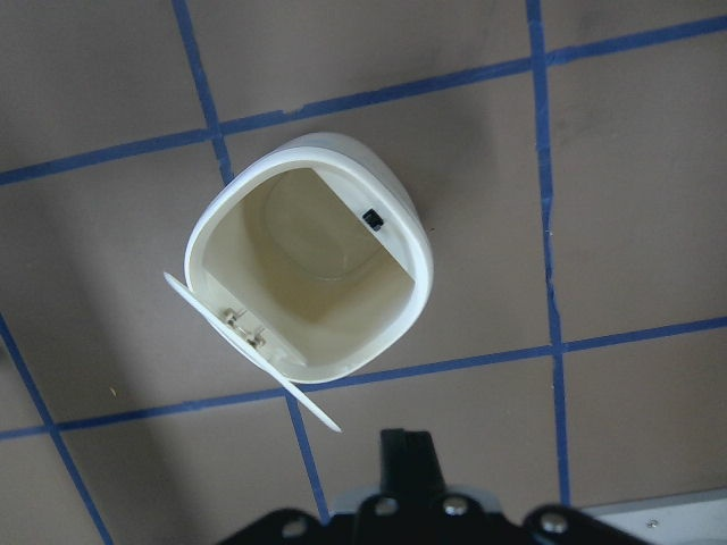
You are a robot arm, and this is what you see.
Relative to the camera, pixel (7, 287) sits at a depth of 45 centimeters.
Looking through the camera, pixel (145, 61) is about 38 centimeters away.
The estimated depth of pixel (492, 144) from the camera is 40 centimeters.
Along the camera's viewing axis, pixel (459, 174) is 40 centimeters out.
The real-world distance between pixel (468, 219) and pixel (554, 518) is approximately 33 centimeters.
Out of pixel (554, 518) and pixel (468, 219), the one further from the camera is pixel (468, 219).
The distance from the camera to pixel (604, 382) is 47 centimeters.
